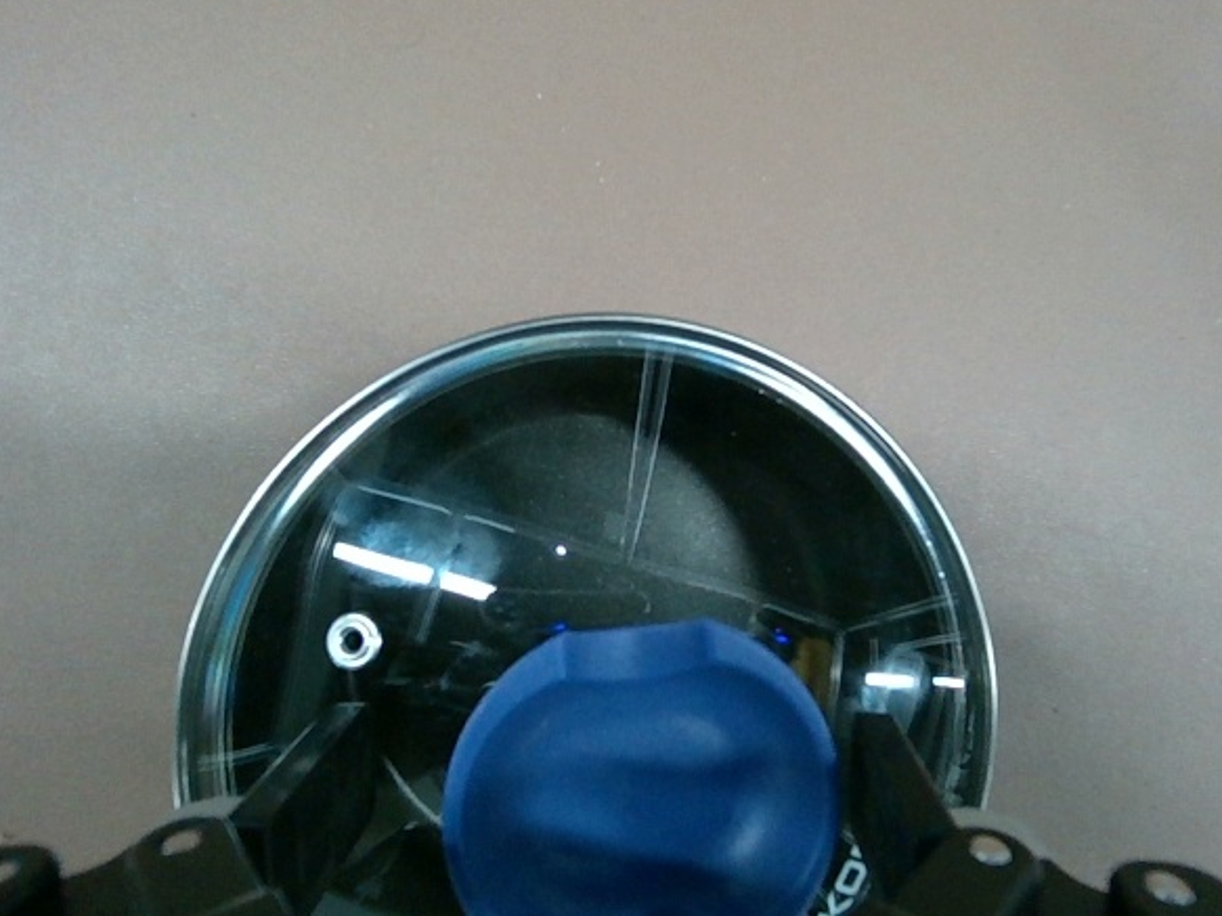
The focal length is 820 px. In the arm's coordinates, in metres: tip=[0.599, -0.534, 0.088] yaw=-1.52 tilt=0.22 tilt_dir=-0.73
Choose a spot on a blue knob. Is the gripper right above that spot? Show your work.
Blue knob: at (642, 778)
Spot straight below the gripper: (613, 758)
Offset right in the picture ~ 0.001 m
Offset up in the picture ~ 0.008 m (as if seen from straight overhead; perspective puts the point's pixel below the landing spot)
Picture right, in the arm's axes = (cos(yaw), sin(yaw)) = (cos(-1.52), sin(-1.52)) = (0.051, -0.999)
Picture up, in the arm's axes = (-sin(yaw), cos(yaw)) = (0.999, 0.051)
Move = offset right * picture right + offset up * picture up = 0.001 * (0.051, -0.999) + 0.008 * (0.999, 0.051) = (0.008, -0.001) m
Target = tip + move = (0.599, -0.534) + (0.008, -0.001) = (0.607, -0.535) m
Length of the move = sqrt(0.008**2 + (-0.001)**2) = 0.008 m
Lined up (within 0.02 m)? 0.008 < 0.02, so yes
